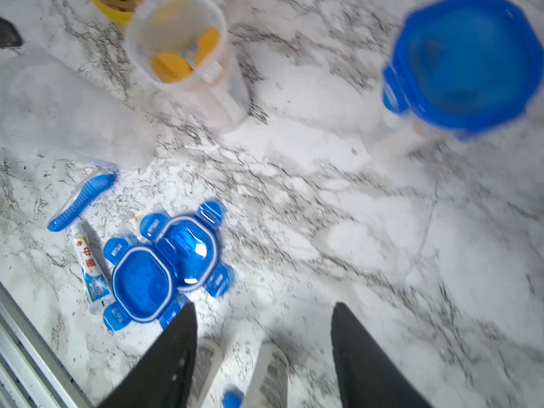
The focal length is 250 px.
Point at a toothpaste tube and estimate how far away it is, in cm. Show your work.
Position in the image: (98, 291)
Edges: (75, 225), (103, 309)
Apparent size = sqrt((103 - 75)^2 + (309 - 225)^2) = 89 px
Actual size: about 10.5 cm
Depth = focal length * actual size / apparent size = 250 * 10.5 / 89 = 29.5 cm
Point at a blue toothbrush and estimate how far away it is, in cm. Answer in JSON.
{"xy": [100, 180], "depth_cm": 32.7}
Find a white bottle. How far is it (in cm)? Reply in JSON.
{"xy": [268, 386], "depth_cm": 21.5}
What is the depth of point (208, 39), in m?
0.211
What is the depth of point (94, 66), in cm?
37.0
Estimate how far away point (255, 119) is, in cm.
32.6
